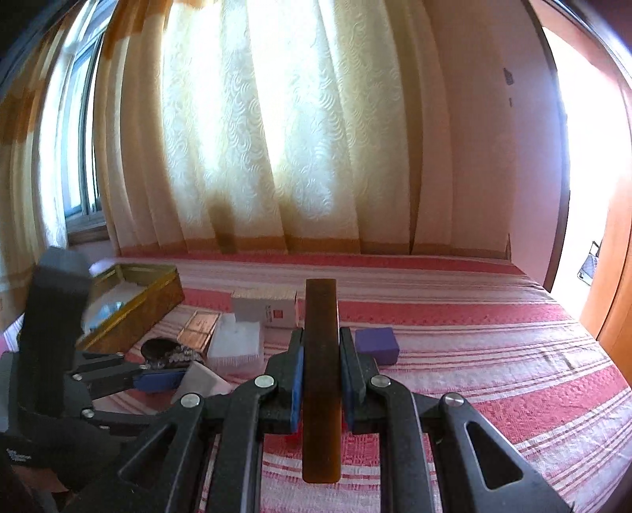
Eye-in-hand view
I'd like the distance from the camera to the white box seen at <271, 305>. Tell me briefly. About 272 mm from the camera.
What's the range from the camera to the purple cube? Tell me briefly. Maybe 225 mm.
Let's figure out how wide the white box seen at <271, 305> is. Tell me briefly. About 47 mm.
